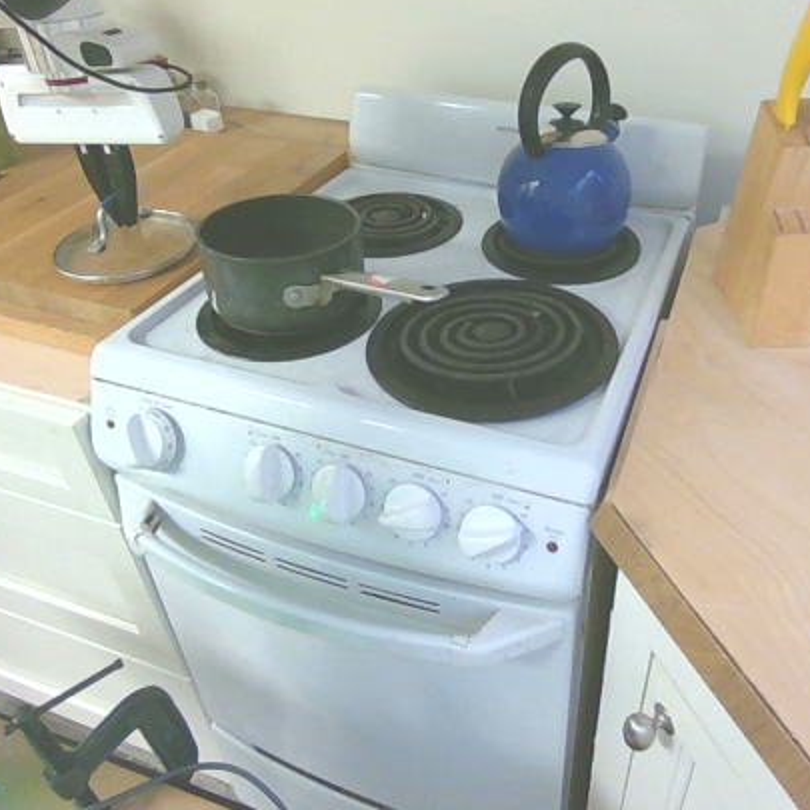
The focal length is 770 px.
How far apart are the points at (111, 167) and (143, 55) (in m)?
0.133
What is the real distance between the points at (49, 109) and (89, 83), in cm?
6.6
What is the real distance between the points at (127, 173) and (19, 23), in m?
0.194
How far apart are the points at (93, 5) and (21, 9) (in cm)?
11.0
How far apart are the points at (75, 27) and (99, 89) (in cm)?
6.0
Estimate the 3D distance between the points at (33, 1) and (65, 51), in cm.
8.7
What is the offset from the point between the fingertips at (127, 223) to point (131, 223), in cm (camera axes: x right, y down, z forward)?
0.9, 0.1, -1.0
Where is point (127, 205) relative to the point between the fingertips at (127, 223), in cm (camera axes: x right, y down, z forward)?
1.1, -1.7, -2.3
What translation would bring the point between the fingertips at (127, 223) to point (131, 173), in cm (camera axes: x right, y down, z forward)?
1.8, -5.1, -2.8
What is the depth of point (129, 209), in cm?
85.5
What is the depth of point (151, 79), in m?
0.765
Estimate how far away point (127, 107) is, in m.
0.777
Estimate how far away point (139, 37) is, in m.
0.770
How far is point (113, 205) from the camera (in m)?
0.859
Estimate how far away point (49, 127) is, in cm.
81.4
